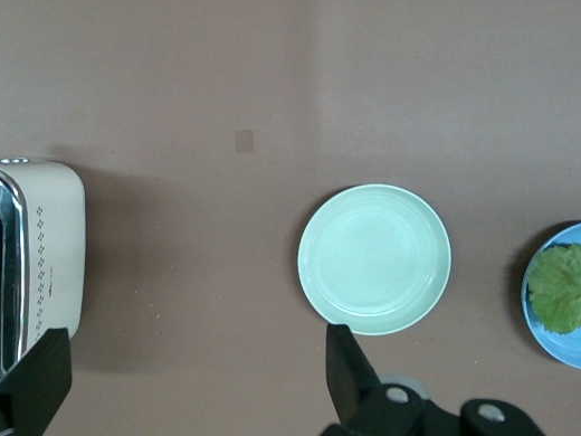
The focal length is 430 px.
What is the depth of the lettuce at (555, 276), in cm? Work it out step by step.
Physical span ≈ 10.6 cm
Opposite edges: (555, 246), (555, 331)
Apparent span = 331 − 246 = 85 px
Depth = focal length × physical span / apparent span = 430 × 10.6 / 85 = 53.6 cm
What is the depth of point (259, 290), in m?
0.587
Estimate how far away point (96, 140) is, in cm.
58.1
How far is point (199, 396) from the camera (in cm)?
59.5
